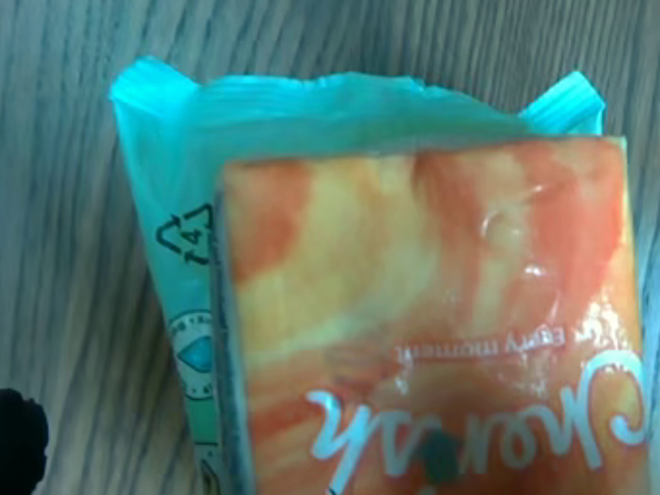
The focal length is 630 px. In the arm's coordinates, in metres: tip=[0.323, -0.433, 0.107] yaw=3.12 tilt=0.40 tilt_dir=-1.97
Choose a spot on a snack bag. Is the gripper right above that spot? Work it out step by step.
Snack bag: pixel (428, 325)
Spot straight below the gripper: (374, 426)
Error right in the picture ≈ 0.004 m
Error up in the picture ≈ 0.022 m
Picture right, in the arm's axes = (cos(yaw), sin(yaw)) = (cos(3.12), sin(3.12)) = (-1.000, 0.022)
Picture up, in the arm's axes = (-sin(yaw), cos(yaw)) = (-0.022, -1.000)
Move = error right × picture right + error up × picture up = 0.004 × (-1.000, 0.022) + 0.022 × (-0.022, -1.000) = (-0.004, -0.022) m
Goal = tip + move = (0.323, -0.433) + (-0.004, -0.022) = (0.319, -0.455) m
Length of the move = √((-0.004)² + (-0.022)²) = 0.022 m
Lined up (within 0.02 m)? 0.022 ≥ 0.02, so no
